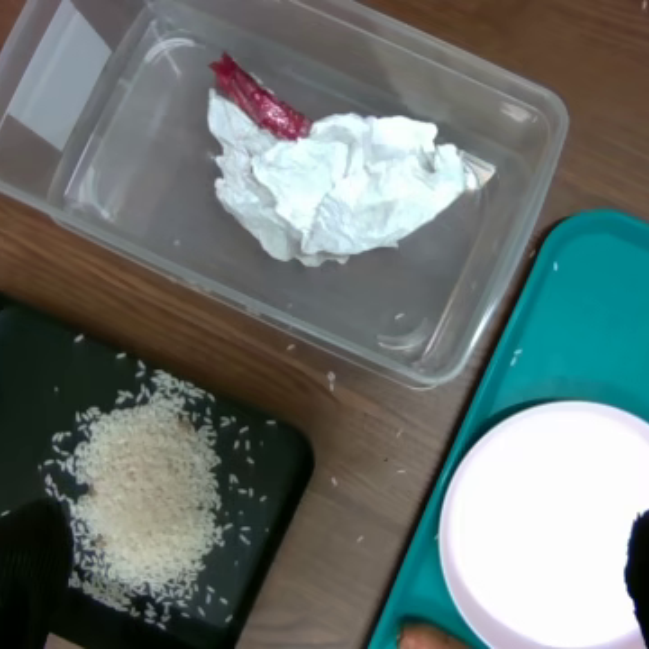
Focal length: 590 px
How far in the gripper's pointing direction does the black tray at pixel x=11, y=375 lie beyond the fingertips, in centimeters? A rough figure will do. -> 29 centimeters.
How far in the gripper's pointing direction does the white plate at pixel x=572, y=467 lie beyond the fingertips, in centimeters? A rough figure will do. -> 26 centimeters.
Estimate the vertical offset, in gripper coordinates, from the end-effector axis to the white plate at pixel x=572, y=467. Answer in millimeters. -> Go 202 millimeters down.
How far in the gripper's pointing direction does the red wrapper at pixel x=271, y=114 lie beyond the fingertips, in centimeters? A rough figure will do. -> 34 centimeters.
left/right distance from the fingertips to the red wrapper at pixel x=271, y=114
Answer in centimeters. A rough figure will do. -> Should be 5 centimeters left.
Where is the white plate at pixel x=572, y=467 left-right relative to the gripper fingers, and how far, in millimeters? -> Something like 157 millimeters right.
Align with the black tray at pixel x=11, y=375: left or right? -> left
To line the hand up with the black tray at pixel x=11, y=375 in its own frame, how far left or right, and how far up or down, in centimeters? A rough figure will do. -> Move the gripper 25 centimeters left and 15 centimeters down.
